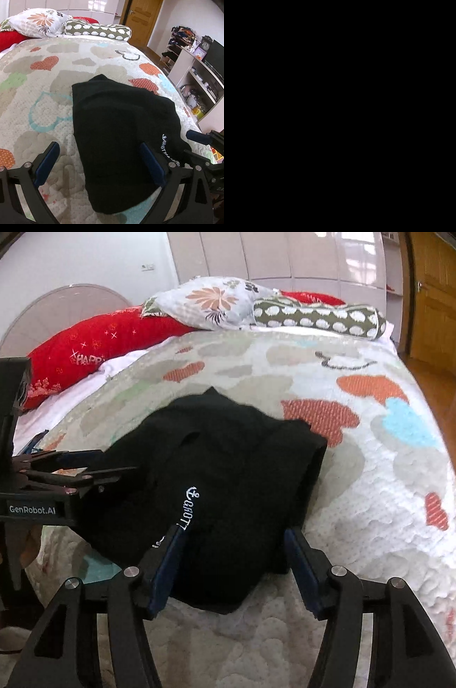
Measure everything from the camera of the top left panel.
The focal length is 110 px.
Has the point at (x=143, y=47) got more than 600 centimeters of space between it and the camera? No
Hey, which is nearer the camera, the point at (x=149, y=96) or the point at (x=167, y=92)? The point at (x=149, y=96)
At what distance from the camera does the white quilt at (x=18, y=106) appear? ~14.3 centimeters
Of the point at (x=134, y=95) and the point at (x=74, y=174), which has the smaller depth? The point at (x=74, y=174)
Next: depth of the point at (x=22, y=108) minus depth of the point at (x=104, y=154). ~4.1 centimeters
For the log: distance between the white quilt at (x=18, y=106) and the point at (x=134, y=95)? ~21.0 centimeters
